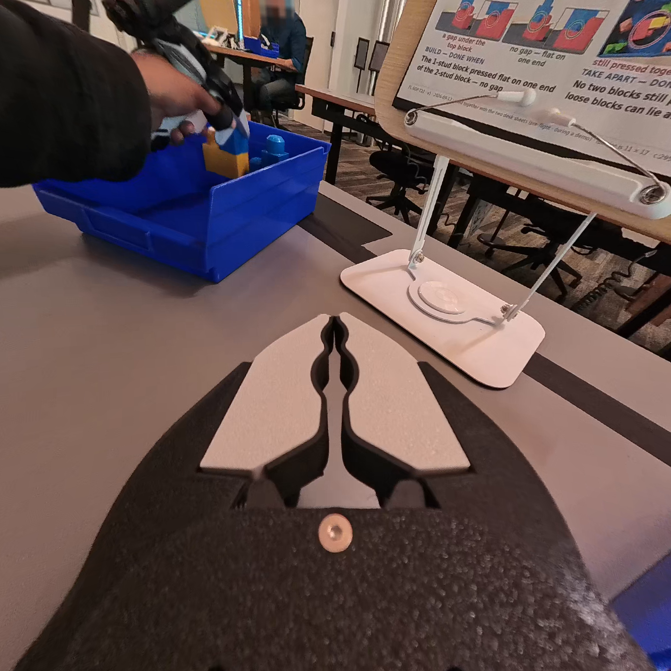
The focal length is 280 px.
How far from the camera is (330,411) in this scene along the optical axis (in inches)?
8.63

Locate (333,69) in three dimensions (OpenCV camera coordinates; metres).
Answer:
(-0.034, -3.951, 4.185)

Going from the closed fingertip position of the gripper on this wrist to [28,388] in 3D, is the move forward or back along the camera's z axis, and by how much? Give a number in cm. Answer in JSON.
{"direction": "forward", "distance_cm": 4.7}

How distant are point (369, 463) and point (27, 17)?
0.358 meters

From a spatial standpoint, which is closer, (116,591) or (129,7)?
(116,591)

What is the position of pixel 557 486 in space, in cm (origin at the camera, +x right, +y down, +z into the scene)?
(16.3, 11.1, 20.6)

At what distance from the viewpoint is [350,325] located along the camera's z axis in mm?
115

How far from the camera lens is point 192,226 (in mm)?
381

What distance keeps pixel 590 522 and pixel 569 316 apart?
0.944 feet

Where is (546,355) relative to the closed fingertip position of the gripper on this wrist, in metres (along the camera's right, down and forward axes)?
(0.237, 0.031, 0.172)

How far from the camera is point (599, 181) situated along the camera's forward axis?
7.34 inches

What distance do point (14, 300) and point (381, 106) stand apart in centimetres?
39.1

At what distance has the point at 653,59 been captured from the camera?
0.579ft

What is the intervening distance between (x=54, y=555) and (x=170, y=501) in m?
0.148

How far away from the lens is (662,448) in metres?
0.248

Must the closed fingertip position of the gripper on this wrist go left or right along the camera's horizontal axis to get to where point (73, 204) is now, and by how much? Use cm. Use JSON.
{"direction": "left", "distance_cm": 25.9}

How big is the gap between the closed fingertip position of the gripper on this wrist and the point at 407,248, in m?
0.354

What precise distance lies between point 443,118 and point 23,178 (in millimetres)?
349

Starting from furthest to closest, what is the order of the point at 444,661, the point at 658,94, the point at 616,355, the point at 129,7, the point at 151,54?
the point at 616,355 > the point at 151,54 > the point at 129,7 > the point at 658,94 > the point at 444,661

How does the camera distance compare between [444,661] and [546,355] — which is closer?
[444,661]

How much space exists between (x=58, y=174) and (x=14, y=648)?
31.5cm

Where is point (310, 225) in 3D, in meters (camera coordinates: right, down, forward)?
(-0.040, -0.178, 0.456)

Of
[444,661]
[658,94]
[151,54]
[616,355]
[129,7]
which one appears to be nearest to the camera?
[444,661]

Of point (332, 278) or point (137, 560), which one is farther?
point (332, 278)

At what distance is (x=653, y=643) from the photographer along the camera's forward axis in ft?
0.483

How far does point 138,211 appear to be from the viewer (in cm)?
38.8

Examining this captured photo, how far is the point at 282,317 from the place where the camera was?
0.287 metres
